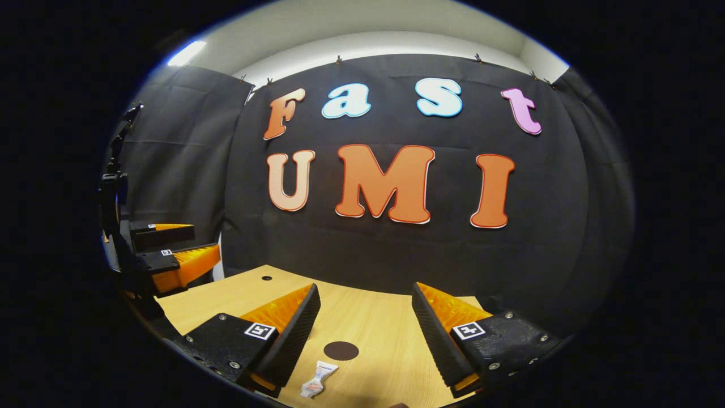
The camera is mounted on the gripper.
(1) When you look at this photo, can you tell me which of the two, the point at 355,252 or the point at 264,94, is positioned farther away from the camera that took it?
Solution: the point at 264,94
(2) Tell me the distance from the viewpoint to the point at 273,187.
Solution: 37.7 inches
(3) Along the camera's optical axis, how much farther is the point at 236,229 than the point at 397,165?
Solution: 10.5 inches
